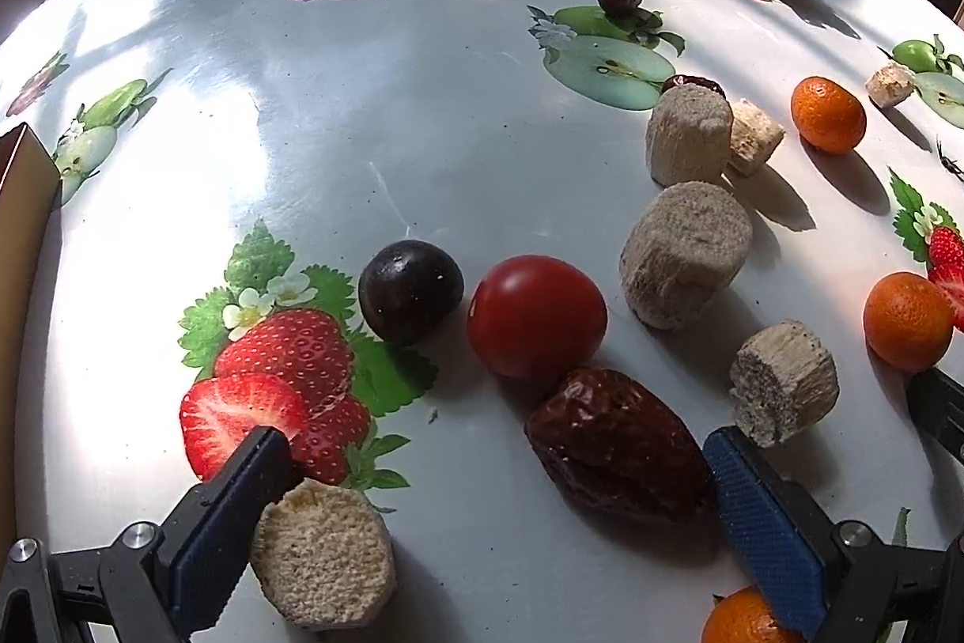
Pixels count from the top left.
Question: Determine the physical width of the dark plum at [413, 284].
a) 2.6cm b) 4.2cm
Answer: a

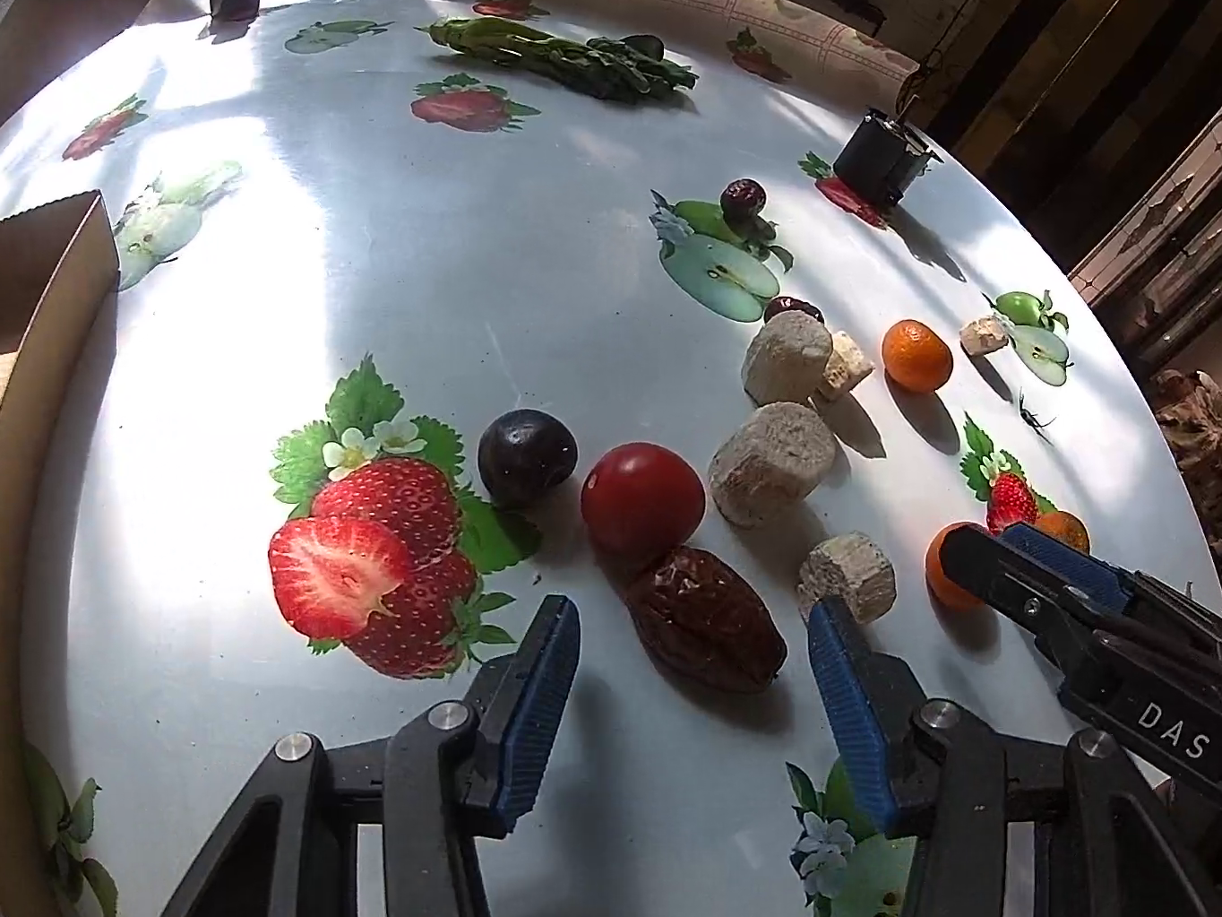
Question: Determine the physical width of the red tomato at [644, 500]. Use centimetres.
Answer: 3.1cm

